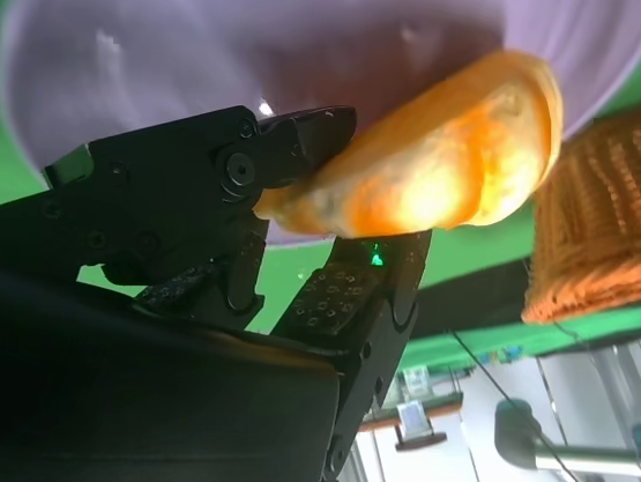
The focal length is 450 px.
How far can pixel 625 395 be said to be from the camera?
1.36 m

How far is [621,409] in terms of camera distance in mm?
1352

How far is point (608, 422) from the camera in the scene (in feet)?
5.09

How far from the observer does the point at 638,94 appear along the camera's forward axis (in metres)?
0.20

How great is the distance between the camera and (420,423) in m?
0.84

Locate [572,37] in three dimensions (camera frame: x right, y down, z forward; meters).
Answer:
(0.084, -0.068, 0.145)

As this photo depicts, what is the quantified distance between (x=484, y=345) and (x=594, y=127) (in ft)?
2.08

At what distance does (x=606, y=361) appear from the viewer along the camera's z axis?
145.3 centimetres

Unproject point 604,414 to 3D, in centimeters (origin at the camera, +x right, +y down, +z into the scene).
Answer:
(103.6, 63.2, 156.5)

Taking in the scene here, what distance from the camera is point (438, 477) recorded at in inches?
67.38

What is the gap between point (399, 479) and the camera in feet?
5.73

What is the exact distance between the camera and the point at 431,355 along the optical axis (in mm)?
798

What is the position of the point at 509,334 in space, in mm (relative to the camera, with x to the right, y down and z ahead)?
(334, 165, 772)
